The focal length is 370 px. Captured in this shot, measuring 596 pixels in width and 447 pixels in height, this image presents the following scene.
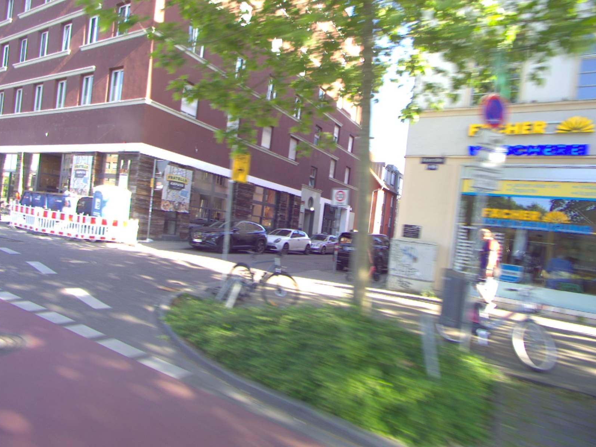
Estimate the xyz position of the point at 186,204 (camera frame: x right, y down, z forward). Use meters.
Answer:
(-5.91, -0.97, 19.25)

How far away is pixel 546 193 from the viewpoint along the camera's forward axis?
9.06 metres

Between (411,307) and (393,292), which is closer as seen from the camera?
(411,307)

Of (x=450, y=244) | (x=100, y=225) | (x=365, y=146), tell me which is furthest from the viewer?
(x=100, y=225)

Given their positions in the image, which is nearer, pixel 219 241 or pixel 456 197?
pixel 456 197

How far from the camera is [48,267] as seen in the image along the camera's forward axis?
835 cm

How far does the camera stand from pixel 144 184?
55.8 ft

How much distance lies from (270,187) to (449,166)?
1688cm

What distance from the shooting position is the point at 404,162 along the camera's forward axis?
35.4 feet

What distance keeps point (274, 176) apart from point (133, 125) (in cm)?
1097

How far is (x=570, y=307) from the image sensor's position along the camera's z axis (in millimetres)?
8738

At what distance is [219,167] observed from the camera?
2129cm

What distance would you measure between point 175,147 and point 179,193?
2226 millimetres

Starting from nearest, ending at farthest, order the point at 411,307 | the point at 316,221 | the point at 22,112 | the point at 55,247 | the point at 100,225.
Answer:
the point at 411,307 → the point at 55,247 → the point at 100,225 → the point at 22,112 → the point at 316,221

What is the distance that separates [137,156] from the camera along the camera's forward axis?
16792mm

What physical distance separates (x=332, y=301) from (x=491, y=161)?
15.1 feet

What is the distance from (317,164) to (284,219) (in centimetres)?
647

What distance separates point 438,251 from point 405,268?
3.31 ft

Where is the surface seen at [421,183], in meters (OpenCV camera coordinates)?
(3.50, -1.08, 10.57)

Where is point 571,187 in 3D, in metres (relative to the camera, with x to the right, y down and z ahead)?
(6.42, -0.82, 8.83)

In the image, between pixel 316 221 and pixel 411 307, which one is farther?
pixel 316 221

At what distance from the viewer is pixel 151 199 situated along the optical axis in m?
17.2

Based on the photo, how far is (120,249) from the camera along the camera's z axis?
14.6 meters
